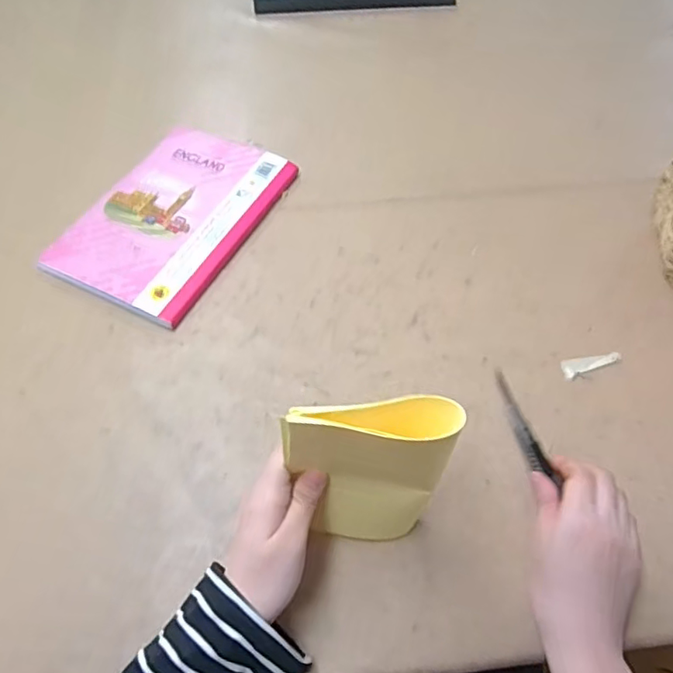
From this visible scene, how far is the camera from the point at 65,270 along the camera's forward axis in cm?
56.6

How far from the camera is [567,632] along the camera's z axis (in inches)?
14.94

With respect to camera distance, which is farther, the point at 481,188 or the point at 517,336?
the point at 481,188

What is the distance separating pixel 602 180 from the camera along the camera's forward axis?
2.173 ft

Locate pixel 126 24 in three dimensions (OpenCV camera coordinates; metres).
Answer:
(-0.304, -0.452, 0.824)

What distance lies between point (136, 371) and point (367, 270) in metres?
0.253

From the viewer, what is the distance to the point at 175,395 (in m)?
0.520

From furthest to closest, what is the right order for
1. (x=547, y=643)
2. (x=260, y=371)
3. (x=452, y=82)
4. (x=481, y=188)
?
(x=452, y=82) > (x=481, y=188) > (x=260, y=371) > (x=547, y=643)

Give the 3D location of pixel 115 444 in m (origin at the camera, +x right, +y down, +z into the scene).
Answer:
(-0.192, 0.094, 0.494)

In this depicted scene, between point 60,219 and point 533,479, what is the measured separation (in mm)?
567

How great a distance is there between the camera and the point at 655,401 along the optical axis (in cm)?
51.4

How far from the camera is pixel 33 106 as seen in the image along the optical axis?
2.346 ft

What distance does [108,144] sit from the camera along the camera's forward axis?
71.9 cm

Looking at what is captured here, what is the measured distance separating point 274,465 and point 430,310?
260 mm

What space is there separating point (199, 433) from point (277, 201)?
0.934ft

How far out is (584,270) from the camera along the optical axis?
1.934 ft

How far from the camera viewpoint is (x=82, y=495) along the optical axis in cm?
47.7

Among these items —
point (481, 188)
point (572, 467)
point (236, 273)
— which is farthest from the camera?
point (481, 188)

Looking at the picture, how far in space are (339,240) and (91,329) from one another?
0.270 m

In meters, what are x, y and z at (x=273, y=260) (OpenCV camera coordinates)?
(-0.067, -0.080, 0.604)

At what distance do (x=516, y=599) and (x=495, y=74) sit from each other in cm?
66.3

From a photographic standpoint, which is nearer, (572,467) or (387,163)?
(572,467)

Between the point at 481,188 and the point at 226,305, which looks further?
the point at 481,188
